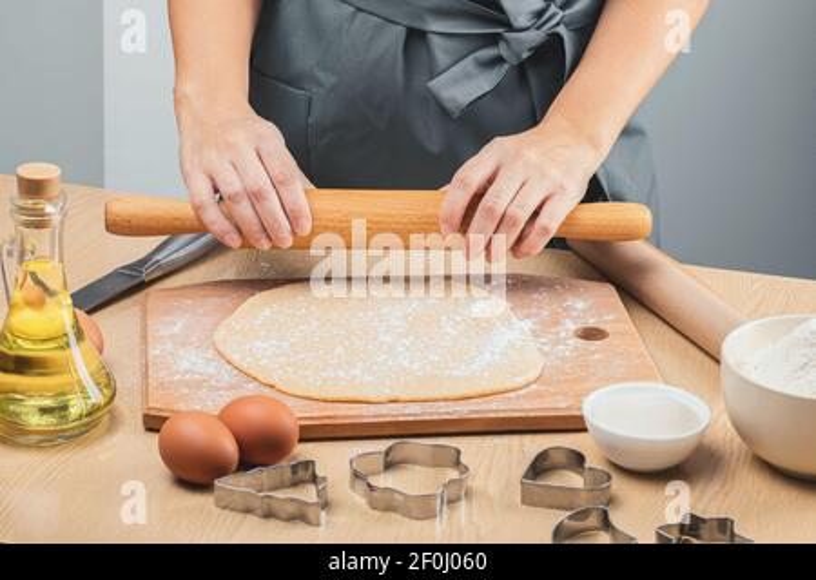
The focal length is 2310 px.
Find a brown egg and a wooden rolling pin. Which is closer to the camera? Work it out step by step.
Brown egg: at (198, 448), depth ~ 154.1 cm
Wooden rolling pin: at (378, 216), depth ~ 182.3 cm
Depths: 154.1 < 182.3
Answer: brown egg
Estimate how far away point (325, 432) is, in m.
1.628
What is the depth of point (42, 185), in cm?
155.5
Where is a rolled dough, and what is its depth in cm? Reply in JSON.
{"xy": [381, 345], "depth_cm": 173.7}
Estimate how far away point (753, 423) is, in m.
1.564
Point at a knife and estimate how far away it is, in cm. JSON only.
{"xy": [144, 269], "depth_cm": 187.3}
